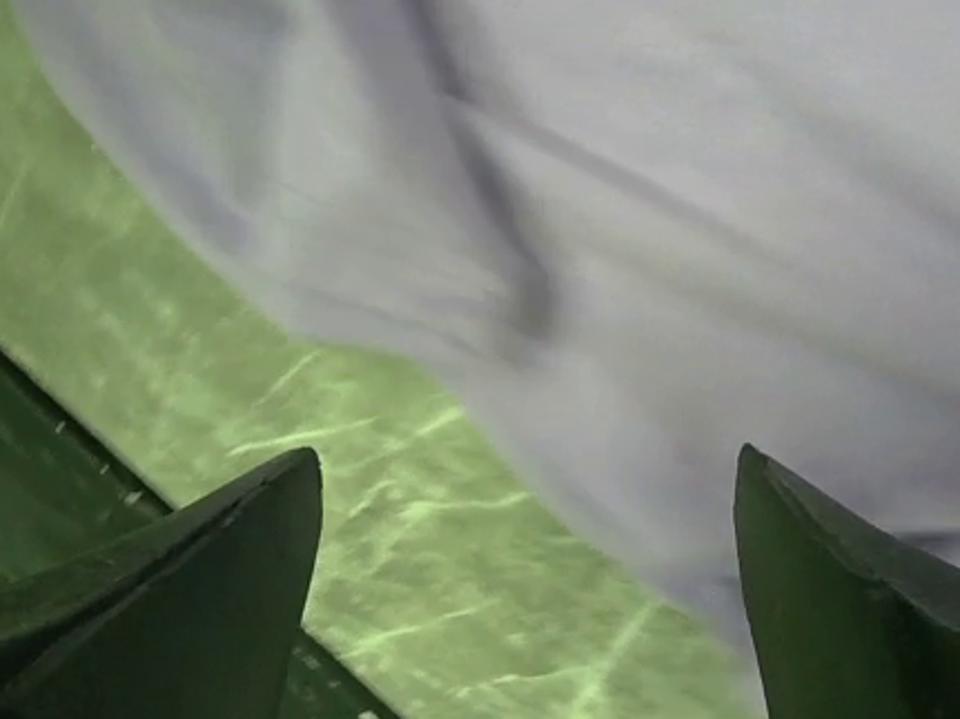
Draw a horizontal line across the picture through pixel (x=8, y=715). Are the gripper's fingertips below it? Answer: no
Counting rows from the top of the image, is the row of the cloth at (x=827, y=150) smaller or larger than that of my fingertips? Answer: smaller
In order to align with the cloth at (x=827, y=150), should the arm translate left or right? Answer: right
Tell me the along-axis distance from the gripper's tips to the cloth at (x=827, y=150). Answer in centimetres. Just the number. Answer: 8.2
